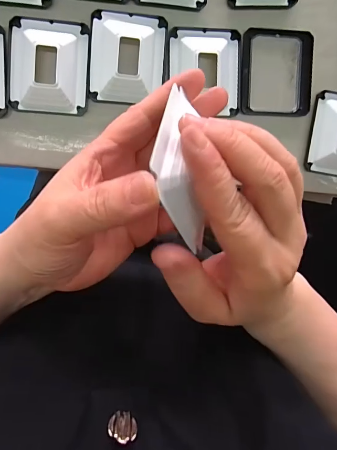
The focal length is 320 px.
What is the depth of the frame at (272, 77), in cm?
30.4
